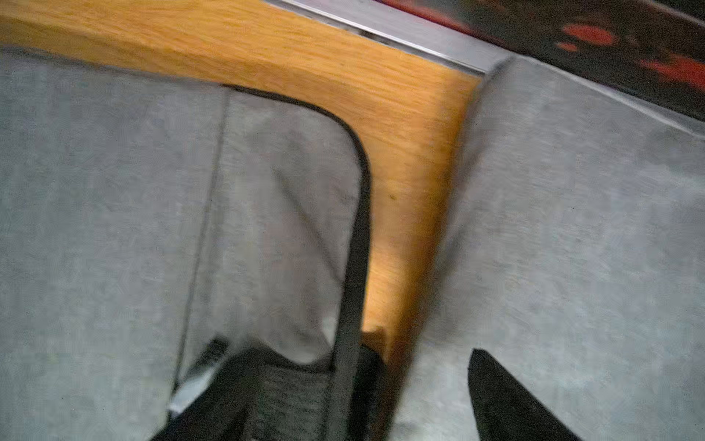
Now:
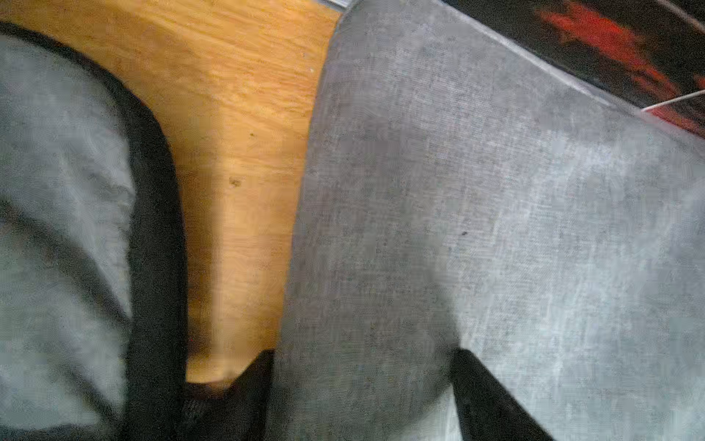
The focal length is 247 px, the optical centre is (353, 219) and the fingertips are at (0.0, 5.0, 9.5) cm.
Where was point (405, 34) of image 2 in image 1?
[532, 96]
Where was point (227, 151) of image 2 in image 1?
[388, 175]
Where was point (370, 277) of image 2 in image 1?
[502, 264]
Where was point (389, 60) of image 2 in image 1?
[521, 115]
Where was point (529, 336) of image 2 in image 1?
[633, 334]
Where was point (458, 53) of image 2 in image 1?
[572, 107]
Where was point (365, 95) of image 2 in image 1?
[503, 139]
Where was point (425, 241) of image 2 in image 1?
[546, 243]
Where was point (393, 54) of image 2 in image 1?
[523, 111]
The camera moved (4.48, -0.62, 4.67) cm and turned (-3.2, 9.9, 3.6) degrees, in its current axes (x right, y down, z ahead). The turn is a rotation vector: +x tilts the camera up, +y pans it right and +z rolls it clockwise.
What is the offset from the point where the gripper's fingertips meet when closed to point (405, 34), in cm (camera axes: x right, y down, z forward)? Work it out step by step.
In image 1: (532, 96)
Lens distortion: small
Corrected for the turn = (532, 96) rotated by (3.2, -9.9, -3.6) degrees = (470, 82)
Disparity in x = 470 - 405 = 65 px
Pixels from centre = 470 - 353 = 117 px
Depth = (focal length * move right - pixels from centre * move ahead) / disparity = (247 * 4.48 - 117 * 4.67) / 65 = (1106.56 - 546.39) / 65 = 560.17 / 65 = 8.6 cm
Right of the camera ≈ 1.8 cm
Down from the camera ≈ -6.0 cm
Offset = (right, down, depth) - fingertips = (1.8, -6.0, 8.6) - (0.0, 5.0, 9.5) = (1.8, -11.0, -0.9) cm
Would closing now pinch that exact spot? no
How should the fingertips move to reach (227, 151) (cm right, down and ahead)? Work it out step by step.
In image 1: (388, 175)
Lens distortion: small
Corrected for the turn = (388, 175) rotated by (3.2, -9.9, -3.6) degrees = (342, 160)
Disparity in x = 342 - 227 = 115 px
Pixels from centre = 342 - 353 = -11 px
Depth = (focal length * move right - pixels from centre * move ahead) / disparity = (247 * 4.48 - (-11) * 4.67) / 115 = (1106.56 - (-51.37)) / 115 = 1157.93 / 115 = 10.1 cm
Right of the camera ≈ -5.2 cm
Down from the camera ≈ -2.6 cm
Offset = (right, down, depth) - fingertips = (-5.2, -2.6, 10.1) - (0.0, 5.0, 9.5) = (-5.2, -7.6, 0.6) cm
Would closing now pinch that exact spot? no
